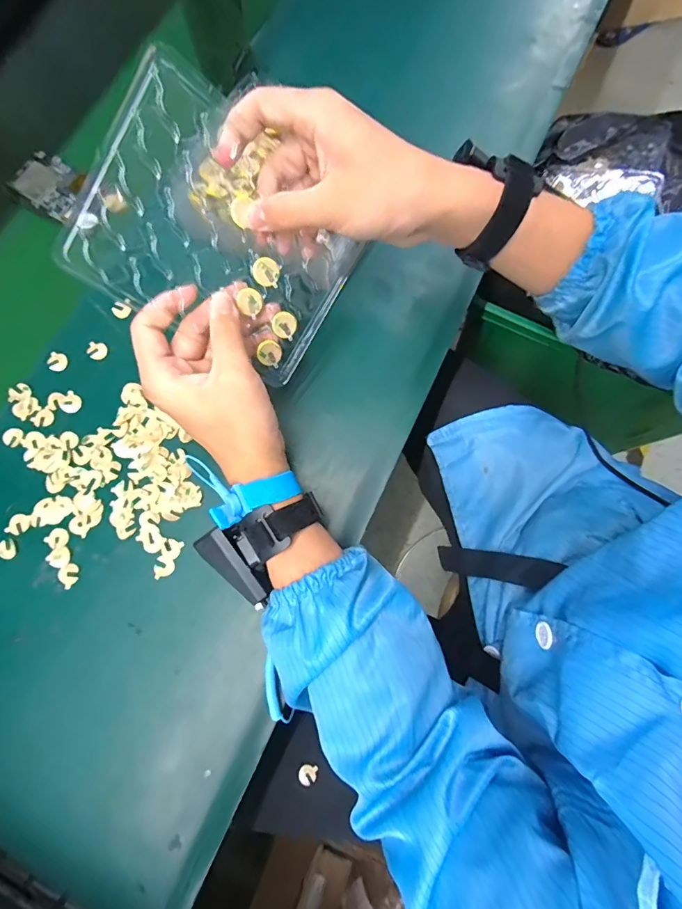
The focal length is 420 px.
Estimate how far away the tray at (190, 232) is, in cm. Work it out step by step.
Edge pixels: (100, 149), (346, 282)
True span: about 19.8 cm
Span in the image = sqrt((346 - 100)^2 + (282 - 149)^2) = 280 px
Distance = focal length * true span / span in the image = 420 * 19.8 / 280 = 29.7 cm
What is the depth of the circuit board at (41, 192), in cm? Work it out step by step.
Edge pixels: (14, 174), (72, 213)
True span: about 7.6 cm
Span in the image = sqrt((72 - 14)^2 + (213 - 174)^2) = 70 px
Distance = focal length * true span / span in the image = 420 * 7.6 / 70 = 45.6 cm
